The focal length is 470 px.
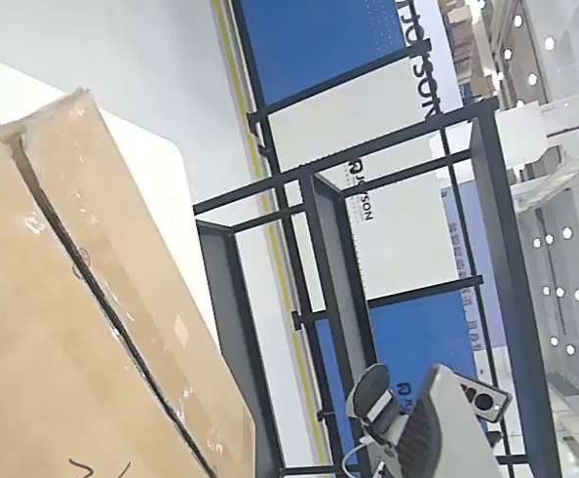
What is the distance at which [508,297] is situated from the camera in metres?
0.989

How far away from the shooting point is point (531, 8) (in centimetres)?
544.8

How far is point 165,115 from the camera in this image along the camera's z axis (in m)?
2.243

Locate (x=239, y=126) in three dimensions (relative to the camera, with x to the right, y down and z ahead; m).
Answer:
(-0.327, -0.705, 3.187)

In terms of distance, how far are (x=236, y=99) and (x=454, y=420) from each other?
332.7 centimetres

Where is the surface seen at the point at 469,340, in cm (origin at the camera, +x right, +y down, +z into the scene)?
(107.2, 60.9, 293.6)

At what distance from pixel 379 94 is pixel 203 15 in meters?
1.183

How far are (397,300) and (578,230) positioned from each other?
3.580 metres

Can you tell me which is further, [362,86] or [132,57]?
[362,86]

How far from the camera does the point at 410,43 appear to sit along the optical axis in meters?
3.295

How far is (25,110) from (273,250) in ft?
9.107

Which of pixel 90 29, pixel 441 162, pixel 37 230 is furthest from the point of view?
pixel 90 29

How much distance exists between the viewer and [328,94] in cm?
337.7

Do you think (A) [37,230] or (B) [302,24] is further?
(B) [302,24]

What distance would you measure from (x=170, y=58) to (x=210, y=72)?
494 millimetres

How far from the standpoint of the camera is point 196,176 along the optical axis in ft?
7.857

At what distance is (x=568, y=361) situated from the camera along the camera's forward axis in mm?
5740

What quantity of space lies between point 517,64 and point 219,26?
136.45 inches

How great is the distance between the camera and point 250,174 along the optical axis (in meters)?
3.152

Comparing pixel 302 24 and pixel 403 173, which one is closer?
pixel 403 173

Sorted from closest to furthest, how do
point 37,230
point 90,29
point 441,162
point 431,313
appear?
point 37,230
point 441,162
point 90,29
point 431,313

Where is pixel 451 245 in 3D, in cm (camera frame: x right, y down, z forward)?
(94.7, 5.1, 301.4)

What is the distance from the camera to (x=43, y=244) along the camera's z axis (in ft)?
0.625
